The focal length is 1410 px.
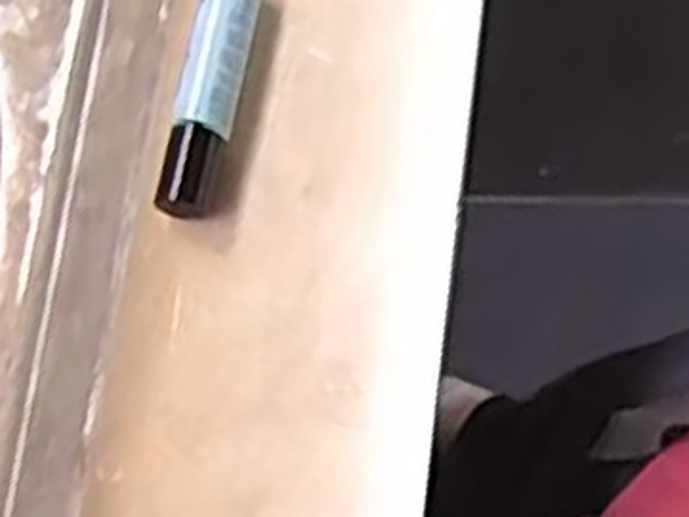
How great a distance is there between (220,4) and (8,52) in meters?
0.080

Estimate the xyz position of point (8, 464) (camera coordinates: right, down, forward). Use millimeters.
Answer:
(-104, 64, 432)

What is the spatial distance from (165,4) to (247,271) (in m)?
0.098

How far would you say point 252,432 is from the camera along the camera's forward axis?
43.4cm

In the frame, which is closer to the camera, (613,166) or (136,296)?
(136,296)

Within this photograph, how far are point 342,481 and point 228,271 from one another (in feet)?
0.247

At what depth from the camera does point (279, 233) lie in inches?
17.82

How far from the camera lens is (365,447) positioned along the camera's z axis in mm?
434

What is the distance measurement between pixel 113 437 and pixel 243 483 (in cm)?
4.3

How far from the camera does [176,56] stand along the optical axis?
18.39 inches

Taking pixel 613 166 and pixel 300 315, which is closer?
pixel 300 315

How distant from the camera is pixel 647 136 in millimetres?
1265

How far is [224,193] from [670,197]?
89.6 centimetres

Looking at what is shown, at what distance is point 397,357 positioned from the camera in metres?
0.439

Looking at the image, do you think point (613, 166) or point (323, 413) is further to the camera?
point (613, 166)

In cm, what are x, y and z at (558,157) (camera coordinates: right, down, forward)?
(19.3, -9.2, 128.3)

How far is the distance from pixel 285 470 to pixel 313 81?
12.9 cm

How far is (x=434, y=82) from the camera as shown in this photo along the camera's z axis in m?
0.461

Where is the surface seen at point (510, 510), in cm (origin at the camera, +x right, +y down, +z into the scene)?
(11.8, 18.0, 102.1)

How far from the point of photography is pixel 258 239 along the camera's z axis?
1.482ft

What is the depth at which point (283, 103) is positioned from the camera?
46.5 centimetres
